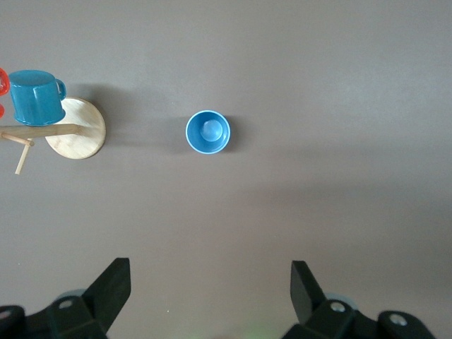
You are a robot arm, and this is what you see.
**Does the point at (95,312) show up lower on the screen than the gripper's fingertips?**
yes

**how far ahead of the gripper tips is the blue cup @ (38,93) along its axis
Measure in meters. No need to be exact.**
0.28 meters

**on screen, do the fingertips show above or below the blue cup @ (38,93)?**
below

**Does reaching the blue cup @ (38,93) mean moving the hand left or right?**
left

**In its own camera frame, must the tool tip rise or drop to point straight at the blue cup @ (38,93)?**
up

